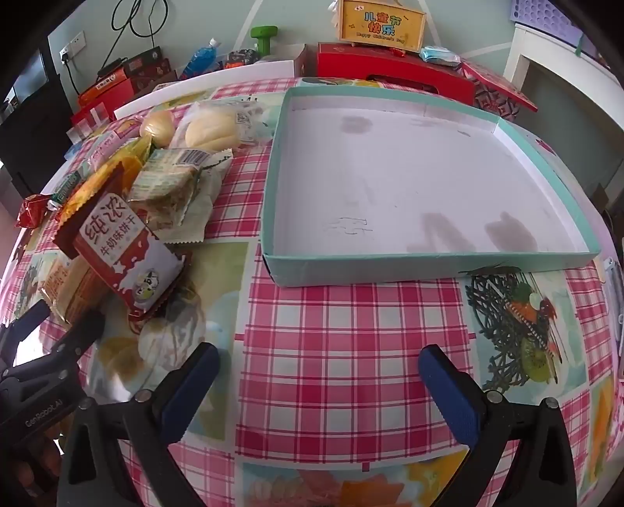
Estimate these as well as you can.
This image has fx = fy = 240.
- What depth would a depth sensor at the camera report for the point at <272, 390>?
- ~0.105 meters
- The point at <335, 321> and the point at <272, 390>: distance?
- ~0.047 meters
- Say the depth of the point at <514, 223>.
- ~0.147 meters
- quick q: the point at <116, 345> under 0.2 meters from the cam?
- yep
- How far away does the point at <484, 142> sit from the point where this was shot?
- ~0.212 meters
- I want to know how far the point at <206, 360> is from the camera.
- ~0.096 meters
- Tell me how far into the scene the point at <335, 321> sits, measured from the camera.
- ~0.122 meters
